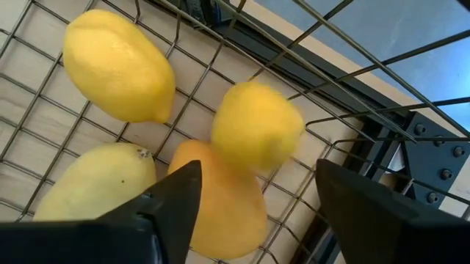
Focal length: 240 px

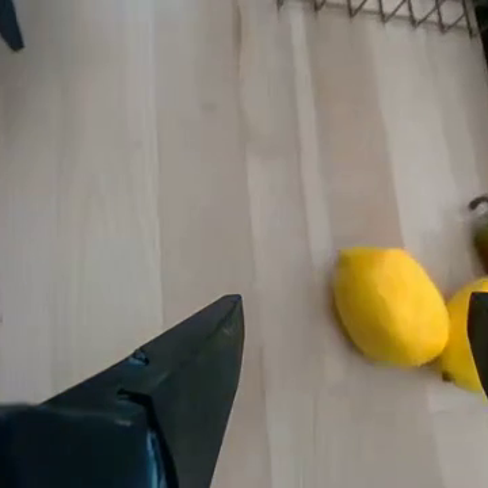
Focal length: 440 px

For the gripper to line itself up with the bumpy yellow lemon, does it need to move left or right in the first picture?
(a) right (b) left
b
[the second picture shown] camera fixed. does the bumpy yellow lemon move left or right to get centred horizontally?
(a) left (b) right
a
